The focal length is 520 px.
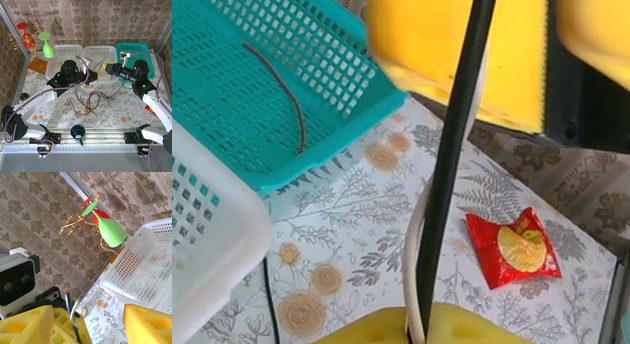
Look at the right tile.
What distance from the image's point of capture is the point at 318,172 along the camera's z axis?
532mm

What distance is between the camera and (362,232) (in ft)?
1.660

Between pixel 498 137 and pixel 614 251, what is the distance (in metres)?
0.230

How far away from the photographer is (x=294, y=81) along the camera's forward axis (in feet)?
1.936

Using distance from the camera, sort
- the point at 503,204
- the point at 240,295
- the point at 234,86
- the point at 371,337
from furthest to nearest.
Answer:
1. the point at 503,204
2. the point at 234,86
3. the point at 240,295
4. the point at 371,337

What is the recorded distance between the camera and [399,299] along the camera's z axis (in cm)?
47.6

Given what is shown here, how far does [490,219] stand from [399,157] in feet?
0.422

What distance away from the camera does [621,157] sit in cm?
65.5

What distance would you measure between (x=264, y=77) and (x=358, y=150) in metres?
0.134

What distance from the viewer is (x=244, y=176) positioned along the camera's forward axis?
34.9cm

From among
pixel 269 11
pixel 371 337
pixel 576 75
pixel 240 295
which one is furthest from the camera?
pixel 269 11

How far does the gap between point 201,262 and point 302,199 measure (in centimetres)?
14.8

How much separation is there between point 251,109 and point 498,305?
1.059ft

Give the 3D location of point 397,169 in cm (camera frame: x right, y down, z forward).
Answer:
(-0.4, -0.3, 58.6)

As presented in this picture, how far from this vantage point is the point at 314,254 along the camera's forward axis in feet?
1.530

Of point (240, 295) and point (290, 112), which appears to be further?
point (290, 112)

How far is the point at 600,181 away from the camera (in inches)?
26.97

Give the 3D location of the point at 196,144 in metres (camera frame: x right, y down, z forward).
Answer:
(-0.136, -0.019, 0.345)

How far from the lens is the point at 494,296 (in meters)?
0.529

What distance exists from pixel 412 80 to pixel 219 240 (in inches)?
10.72

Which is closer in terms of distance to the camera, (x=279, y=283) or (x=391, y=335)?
(x=391, y=335)

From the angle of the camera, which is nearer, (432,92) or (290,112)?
(432,92)

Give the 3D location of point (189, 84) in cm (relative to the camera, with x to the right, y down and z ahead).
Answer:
(-21.4, -8.9, 52.4)
